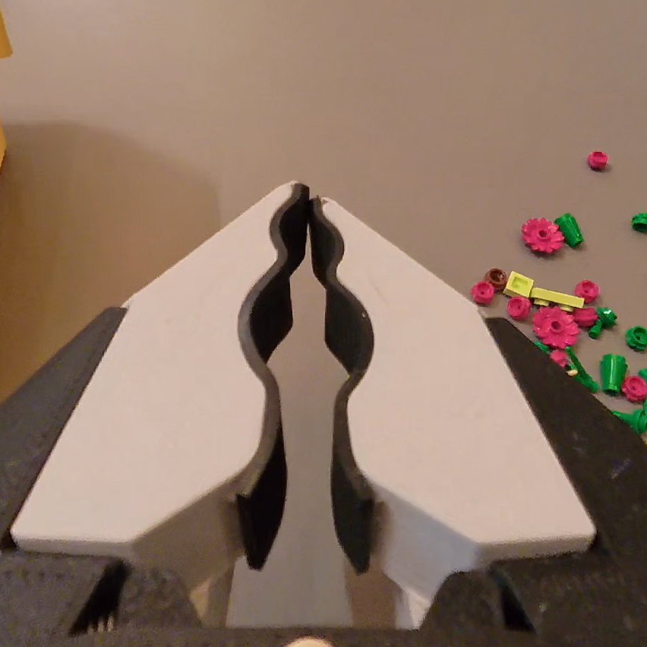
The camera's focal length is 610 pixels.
point (476,26) or point (223,516) farther away: point (476,26)
Euclidean distance point (223,516) to point (272,401): 1.7 centimeters
distance point (64,296) to point (55,297): 0.3 centimeters
estimated 3D distance, point (592,588) to point (476,26): 28.3 centimeters
which nearer point (143,418) or point (55,297): point (143,418)
point (64,296) camera depth: 19.7 centimeters
